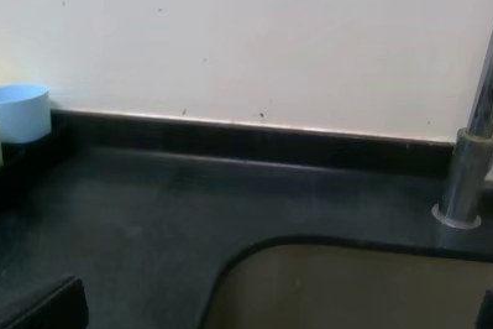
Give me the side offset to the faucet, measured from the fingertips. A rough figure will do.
right: 172 millimeters
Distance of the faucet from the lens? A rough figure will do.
365 millimeters
